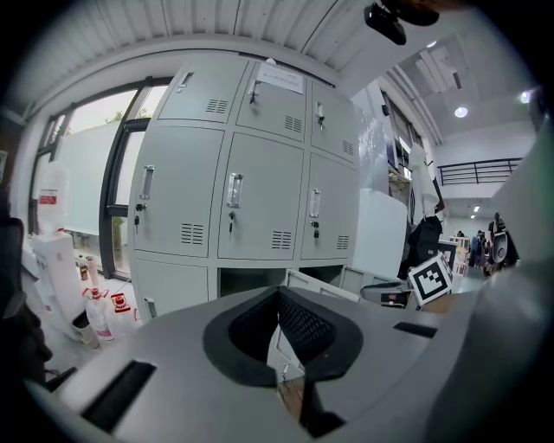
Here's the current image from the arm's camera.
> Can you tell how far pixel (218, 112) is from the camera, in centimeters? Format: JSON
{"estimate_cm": 35.5}
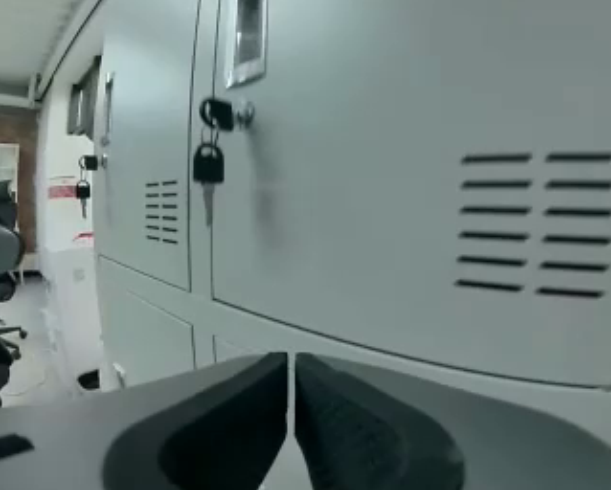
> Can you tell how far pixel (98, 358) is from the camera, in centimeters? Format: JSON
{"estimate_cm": 123.1}
